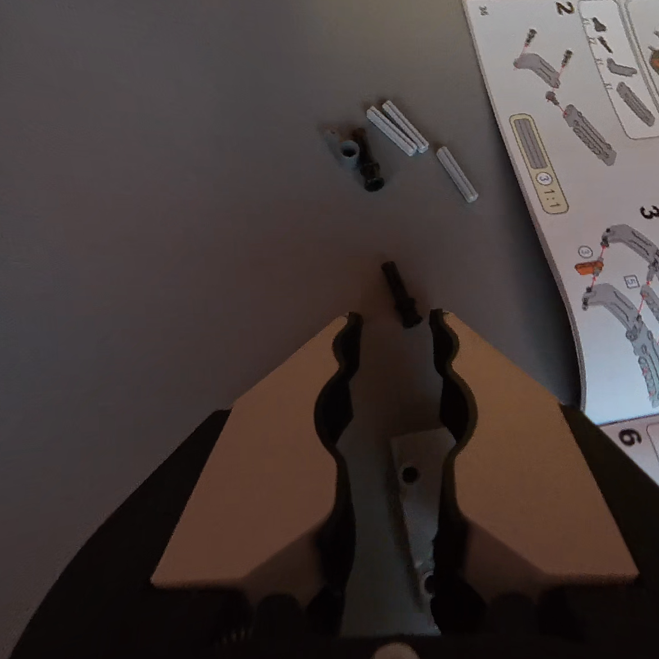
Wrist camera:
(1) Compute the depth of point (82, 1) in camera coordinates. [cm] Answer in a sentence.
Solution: The camera is separated from point (82, 1) by 19.5 cm.
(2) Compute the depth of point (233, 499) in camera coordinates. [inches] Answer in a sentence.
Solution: Point (233, 499) is at a depth of 3.0 in.
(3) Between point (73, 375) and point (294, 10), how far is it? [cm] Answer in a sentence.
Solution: Point (73, 375) lies at a distance from point (294, 10) of about 15.9 cm.
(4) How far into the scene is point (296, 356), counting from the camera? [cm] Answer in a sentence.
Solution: Point (296, 356) is at a depth of 11.3 cm.
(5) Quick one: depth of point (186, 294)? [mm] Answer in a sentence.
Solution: The camera sees point (186, 294) at a depth of 162 mm.
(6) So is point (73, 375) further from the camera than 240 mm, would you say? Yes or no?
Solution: No.
